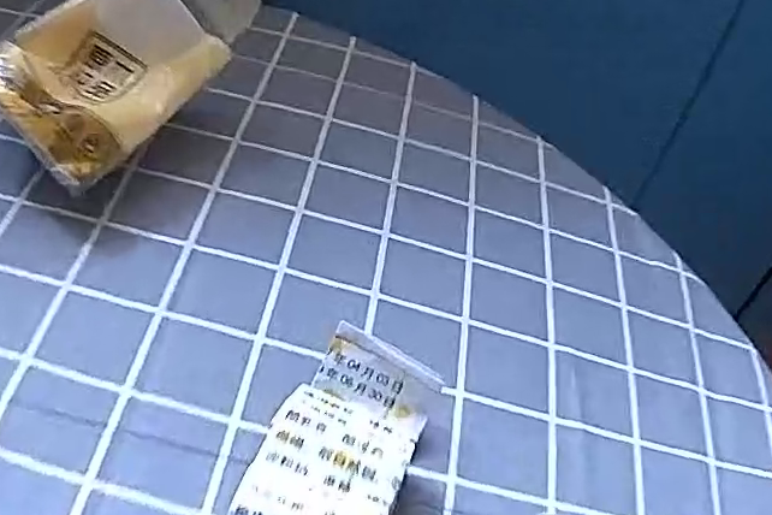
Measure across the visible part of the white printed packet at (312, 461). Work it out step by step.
Real size ≈ 3.0 cm
Edges: (262, 442), (398, 495)
Size in pixels = √((398 − 262)² + (495 − 442)²) = 146 px
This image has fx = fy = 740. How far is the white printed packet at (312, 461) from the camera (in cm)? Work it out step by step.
Distance = focal length × real size / size in pixels = 740 × 3.0 / 146 = 15.2 cm
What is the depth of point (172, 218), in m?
0.214
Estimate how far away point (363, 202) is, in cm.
23.2
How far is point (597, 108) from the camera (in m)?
0.506
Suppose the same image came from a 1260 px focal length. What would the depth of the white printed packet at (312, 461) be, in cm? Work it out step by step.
Distance = focal length × real size / size in pixels = 1260 × 3.0 / 146 = 25.9 cm
